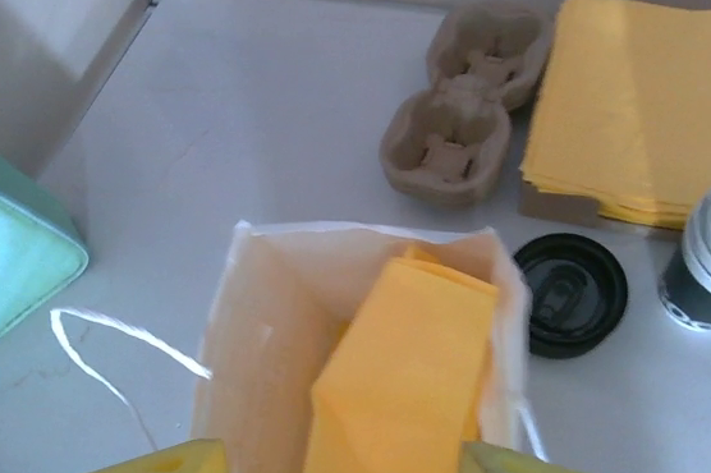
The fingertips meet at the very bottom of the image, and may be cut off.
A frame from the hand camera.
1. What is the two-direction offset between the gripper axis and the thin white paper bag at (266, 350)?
left 4.0 cm; down 7.8 cm
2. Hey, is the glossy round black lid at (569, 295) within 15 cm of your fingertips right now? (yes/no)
no
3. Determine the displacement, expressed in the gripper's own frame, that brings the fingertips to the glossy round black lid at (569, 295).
right 17.8 cm; down 11.1 cm; forward 27.8 cm
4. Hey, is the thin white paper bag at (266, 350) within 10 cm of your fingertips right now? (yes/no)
no
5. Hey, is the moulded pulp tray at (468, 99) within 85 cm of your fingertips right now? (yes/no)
yes
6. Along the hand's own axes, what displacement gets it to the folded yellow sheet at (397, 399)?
right 2.5 cm; down 7.6 cm; forward 11.1 cm
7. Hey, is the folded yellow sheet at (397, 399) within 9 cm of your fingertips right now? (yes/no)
no
